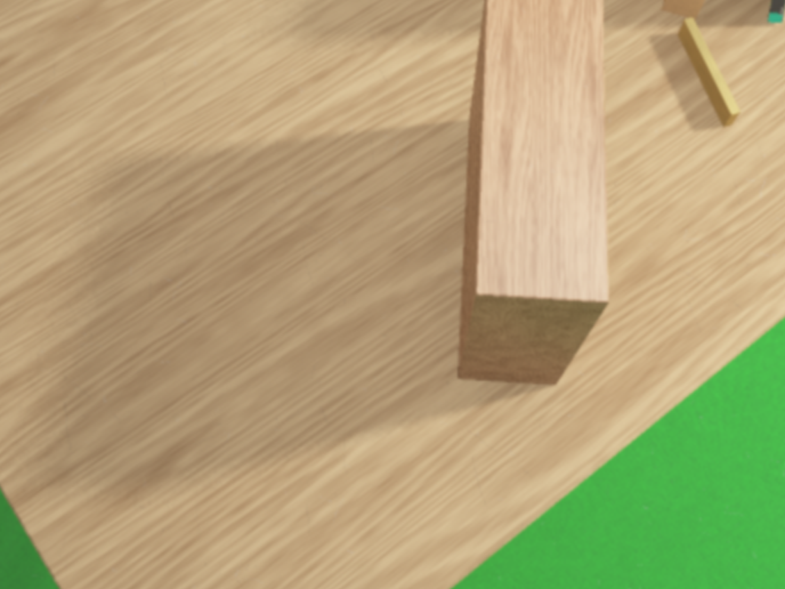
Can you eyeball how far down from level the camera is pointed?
Around 68°.

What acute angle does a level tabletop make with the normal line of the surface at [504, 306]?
Around 0°.

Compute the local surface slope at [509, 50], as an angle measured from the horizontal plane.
Around 0°.

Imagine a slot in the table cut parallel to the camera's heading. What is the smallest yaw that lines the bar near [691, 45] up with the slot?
Around 14°.

